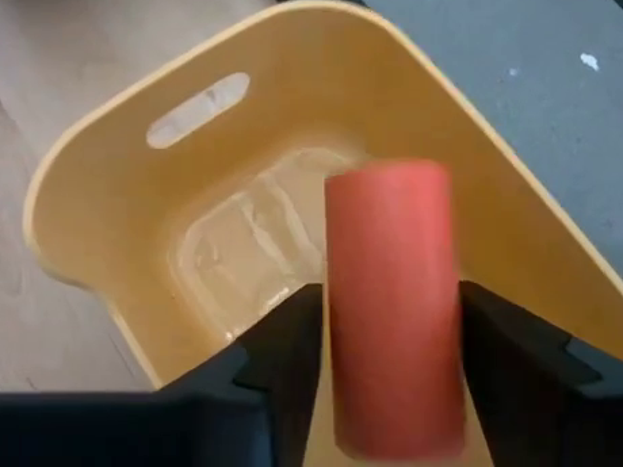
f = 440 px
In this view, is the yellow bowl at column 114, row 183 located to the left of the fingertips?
Yes
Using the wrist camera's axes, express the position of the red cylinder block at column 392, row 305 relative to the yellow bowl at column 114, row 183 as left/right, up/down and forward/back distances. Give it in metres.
Right by 0.073 m; down by 0.027 m; back by 0.031 m
